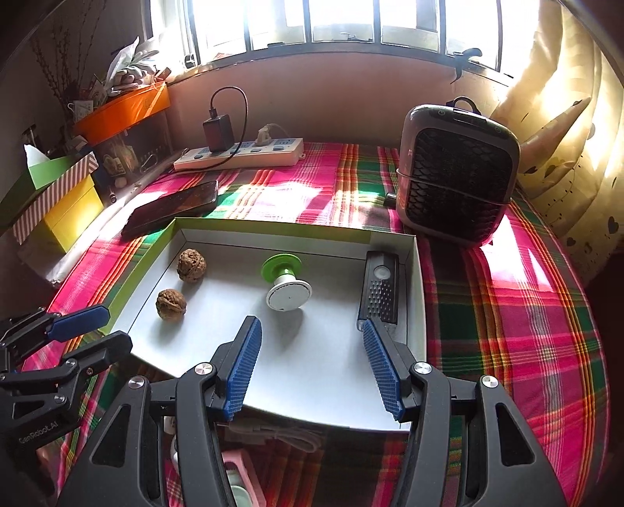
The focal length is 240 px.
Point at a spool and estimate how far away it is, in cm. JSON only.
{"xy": [287, 283], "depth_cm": 16.1}
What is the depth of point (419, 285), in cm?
15.3
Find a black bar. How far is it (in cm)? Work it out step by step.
Pixel: (380, 289)
Opposite edges: (363, 285), (398, 289)
Size in pixels = √((398 - 363)² + (289 - 285)²) = 35 px
Physical size ≈ 2.6 cm
Depth = focal length · physical size / size in pixels = 240 · 2.6 / 35 = 17.8 cm
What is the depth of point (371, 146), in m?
0.42
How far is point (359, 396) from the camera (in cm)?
13.5
